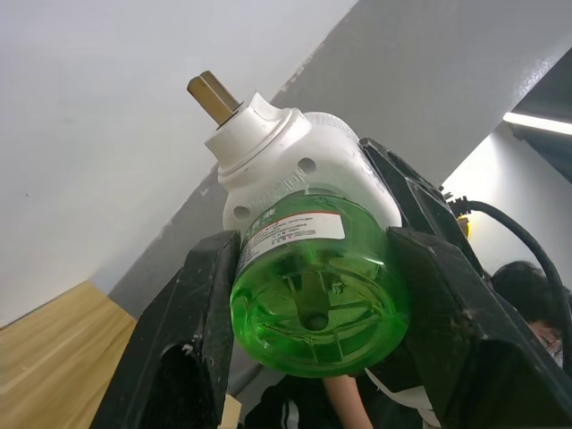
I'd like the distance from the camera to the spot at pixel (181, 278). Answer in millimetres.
72
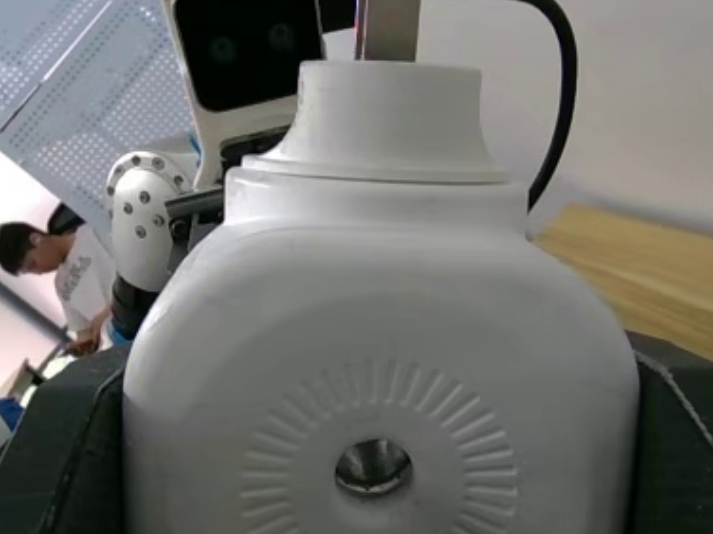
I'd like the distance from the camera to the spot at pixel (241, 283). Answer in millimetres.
76
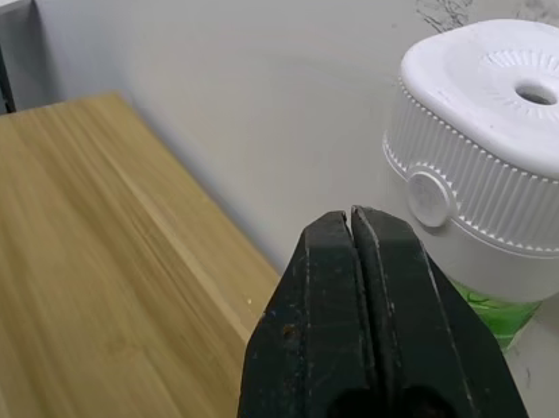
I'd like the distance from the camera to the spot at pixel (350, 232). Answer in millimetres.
89
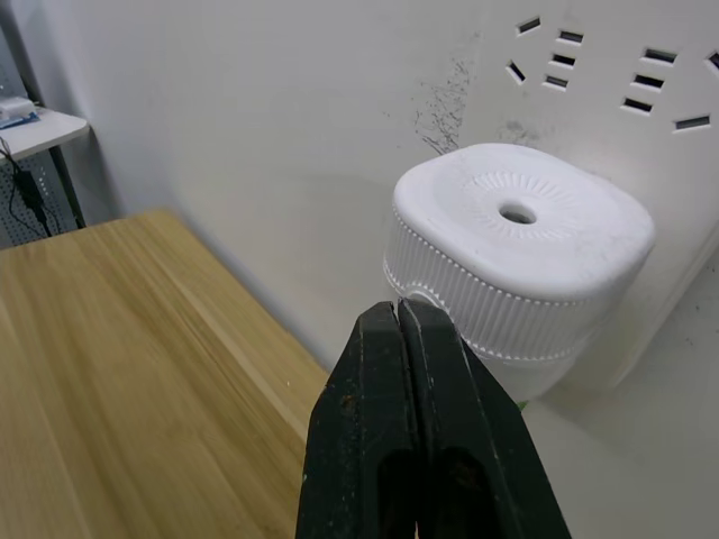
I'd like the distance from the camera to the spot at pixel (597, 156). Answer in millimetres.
128
